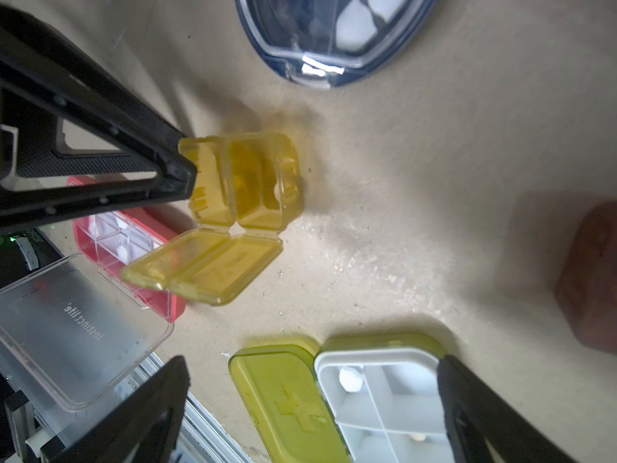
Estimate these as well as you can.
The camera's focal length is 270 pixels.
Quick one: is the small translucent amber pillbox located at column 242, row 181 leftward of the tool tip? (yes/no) Yes.
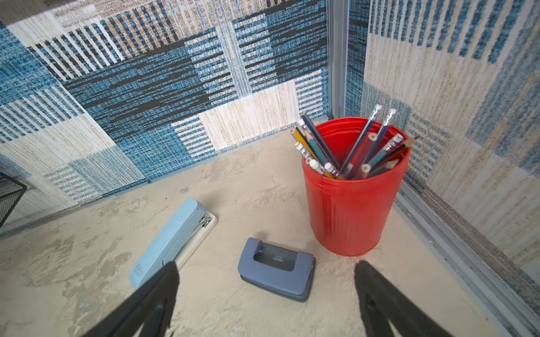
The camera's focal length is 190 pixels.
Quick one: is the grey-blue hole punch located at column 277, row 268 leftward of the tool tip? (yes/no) No.
